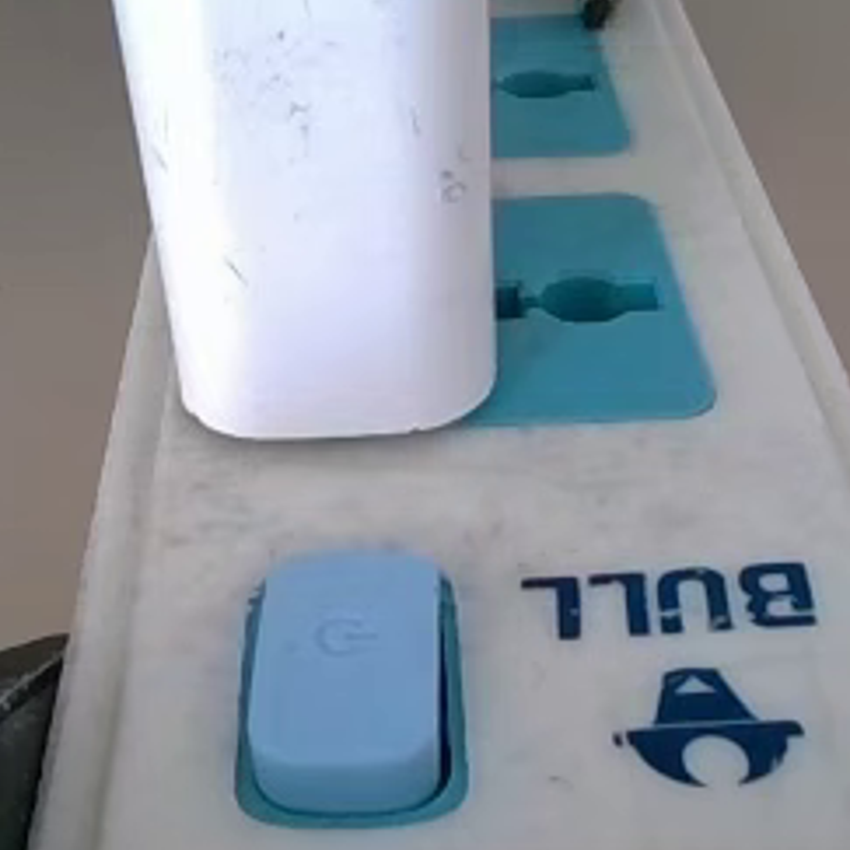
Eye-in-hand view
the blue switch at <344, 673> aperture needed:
11 millimeters
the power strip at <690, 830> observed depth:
72 millimeters
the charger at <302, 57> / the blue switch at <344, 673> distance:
36 millimeters
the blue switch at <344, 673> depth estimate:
76 millimeters
